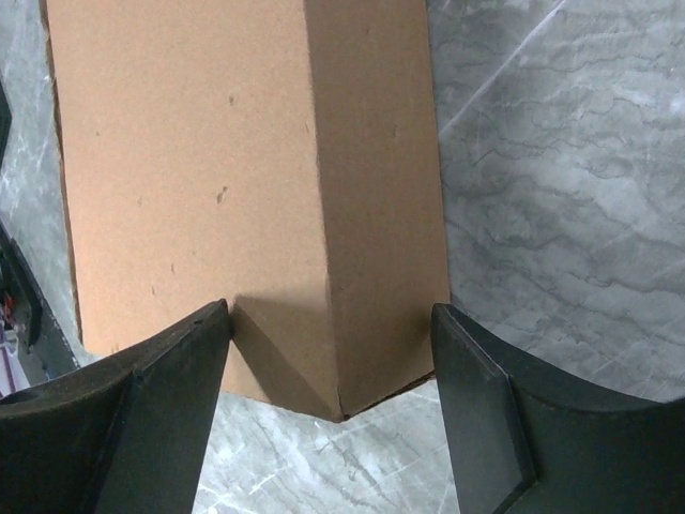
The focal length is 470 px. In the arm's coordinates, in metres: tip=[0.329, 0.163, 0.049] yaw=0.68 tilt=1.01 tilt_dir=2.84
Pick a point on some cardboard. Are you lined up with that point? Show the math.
Cardboard: at (248, 117)
Going straight down, the gripper lands at: (332, 313)
Gap right in the image ≈ -0.011 m
Gap up in the image ≈ 0.060 m
Image right, in the arm's axes = (cos(yaw), sin(yaw)) = (cos(0.68), sin(0.68)) = (0.778, 0.629)
Image up, in the arm's axes = (-sin(yaw), cos(yaw)) = (-0.629, 0.778)
Move = gap right × image right + gap up × image up = -0.011 × (0.778, 0.629) + 0.060 × (-0.629, 0.778) = (-0.046, 0.040) m
Goal = tip + move = (0.329, 0.163) + (-0.046, 0.040) = (0.283, 0.203) m
Length of the move = √((-0.046)² + 0.040²) = 0.061 m
Lined up (within 0.02 m)? 0.061 ≥ 0.02, so no
